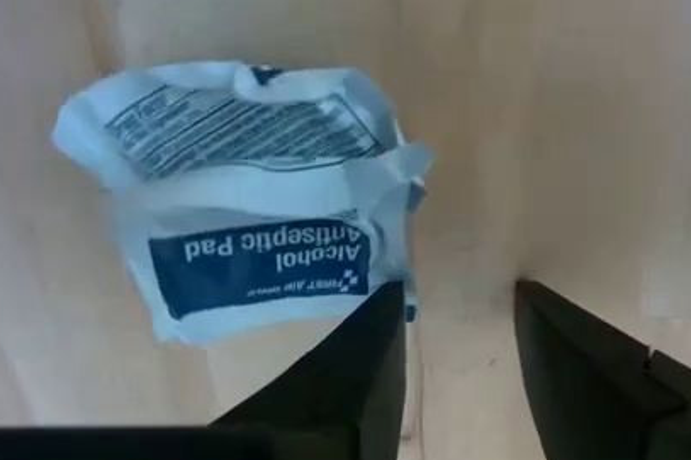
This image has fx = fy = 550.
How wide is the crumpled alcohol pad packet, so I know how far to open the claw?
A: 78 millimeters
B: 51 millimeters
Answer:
B
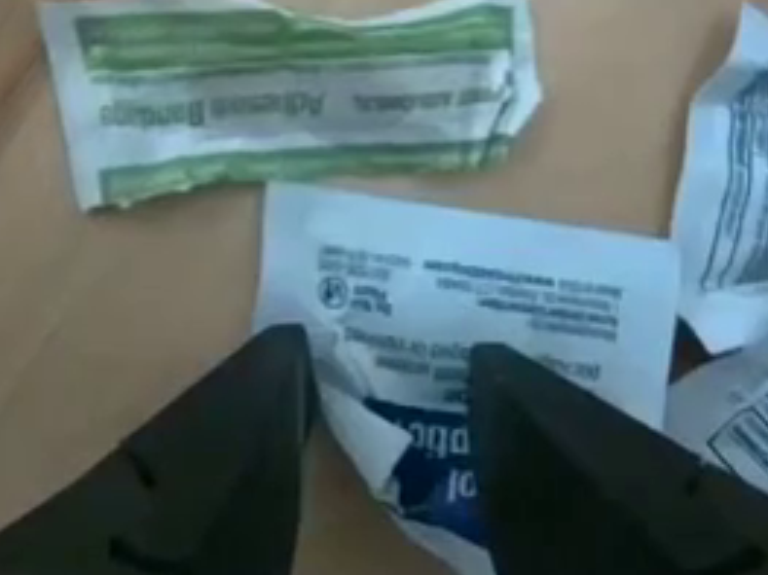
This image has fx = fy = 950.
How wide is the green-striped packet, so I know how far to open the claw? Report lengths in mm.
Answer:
19 millimeters
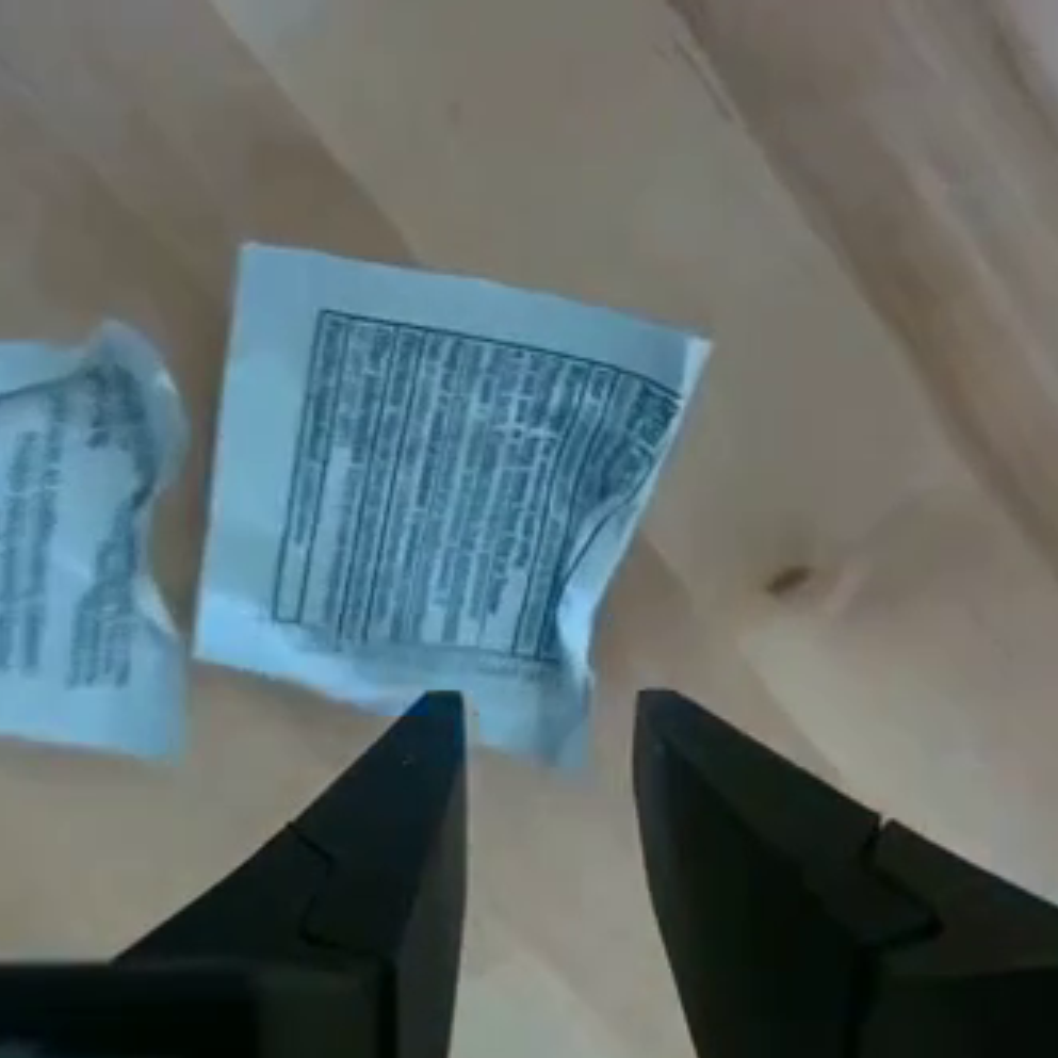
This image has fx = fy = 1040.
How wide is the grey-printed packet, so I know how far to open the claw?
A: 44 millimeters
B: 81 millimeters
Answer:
A
